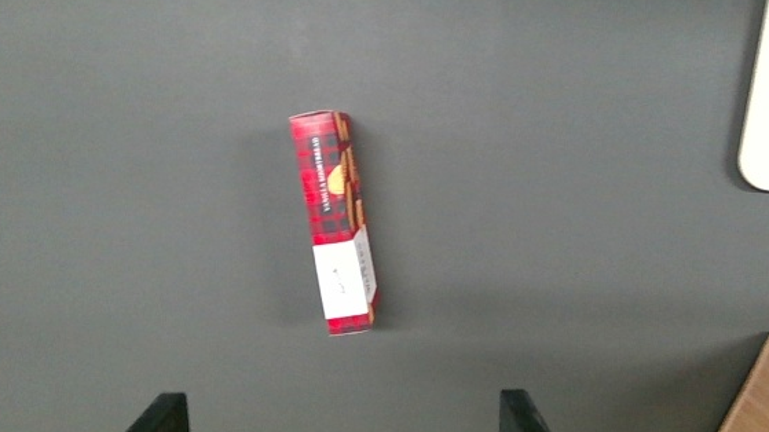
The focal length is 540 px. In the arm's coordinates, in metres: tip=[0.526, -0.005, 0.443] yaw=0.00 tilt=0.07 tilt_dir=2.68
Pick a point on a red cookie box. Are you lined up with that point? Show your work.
Red cookie box: at (336, 223)
Where the gripper would land: (390, 216)
Gap right in the image ~ -0.048 m
Gap up in the image ~ 0.006 m
Image right, in the arm's axes = (cos(yaw), sin(yaw)) = (cos(0.00), sin(0.00)) = (1.000, 0.000)
Image up, in the arm's axes = (-sin(yaw), cos(yaw)) = (0.000, 1.000)
Move = gap right * image right + gap up * image up = -0.048 * (1.000, 0.000) + 0.006 * (0.000, 1.000) = (-0.048, 0.006) m
Goal = tip + move = (0.526, -0.005) + (-0.048, 0.006) = (0.478, 0.001) m
Distance to move = sqrt((-0.048)**2 + 0.006**2) = 0.048 m
Lined up (within 0.02 m)? 0.048 >= 0.02, so no
